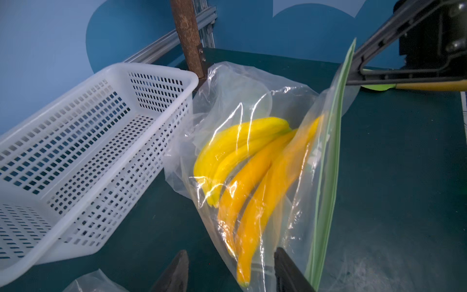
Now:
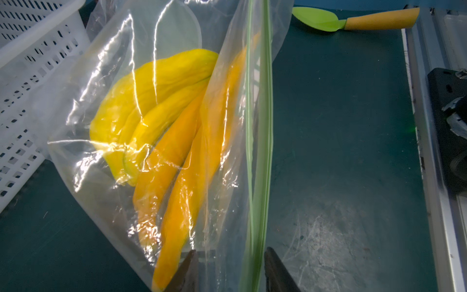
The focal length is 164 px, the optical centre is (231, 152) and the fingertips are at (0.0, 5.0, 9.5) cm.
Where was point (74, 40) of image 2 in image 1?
[187, 110]
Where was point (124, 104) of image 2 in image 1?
[215, 151]
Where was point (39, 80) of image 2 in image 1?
[169, 135]
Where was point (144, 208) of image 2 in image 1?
[227, 222]
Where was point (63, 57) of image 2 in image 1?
[181, 121]
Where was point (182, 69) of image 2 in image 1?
[258, 130]
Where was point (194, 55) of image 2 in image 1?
[269, 121]
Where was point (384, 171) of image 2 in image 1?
[434, 228]
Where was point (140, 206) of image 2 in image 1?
[224, 221]
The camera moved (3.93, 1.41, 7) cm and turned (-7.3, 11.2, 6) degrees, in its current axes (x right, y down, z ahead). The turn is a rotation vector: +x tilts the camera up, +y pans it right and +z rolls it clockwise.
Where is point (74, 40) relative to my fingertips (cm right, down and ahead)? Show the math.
Match in image 1: (187, 110)
Lens distortion: small
With the camera's turn undone = (187, 110) rotated by (7.3, -11.2, -6) degrees = (141, 90)
Disparity in x = 141 - 74 = 67 px
Pixels from centre = 141 - 231 = -90 px
Depth = (focal length * move right - pixels from centre * move ahead) / disparity = (164 * 3.93 - (-90) * 7) / 67 = (644.52 - (-630)) / 67 = 1274.52 / 67 = 19.0 cm
Right of the camera ~ -18.3 cm
Down from the camera ~ -12.2 cm
Offset = (right, down, depth) - fingertips = (-18.3, -12.2, 19.0) - (0.0, 5.0, 9.5) = (-18.3, -17.2, 9.5) cm
Between the fingers? no
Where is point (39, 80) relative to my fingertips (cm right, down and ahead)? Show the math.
Match in image 1: (169, 135)
Lens distortion: small
With the camera's turn undone = (169, 135) rotated by (7.3, -11.2, -6) degrees = (124, 120)
Disparity in x = 124 - 39 = 85 px
Pixels from centre = 124 - 231 = -107 px
Depth = (focal length * move right - pixels from centre * move ahead) / disparity = (164 * 3.93 - (-107) * 7) / 85 = (644.52 - (-749)) / 85 = 1393.52 / 85 = 16.4 cm
Right of the camera ~ -19.3 cm
Down from the camera ~ -6.9 cm
Offset = (right, down, depth) - fingertips = (-19.3, -6.9, 16.4) - (0.0, 5.0, 9.5) = (-19.3, -11.9, 6.9) cm
Between the fingers? no
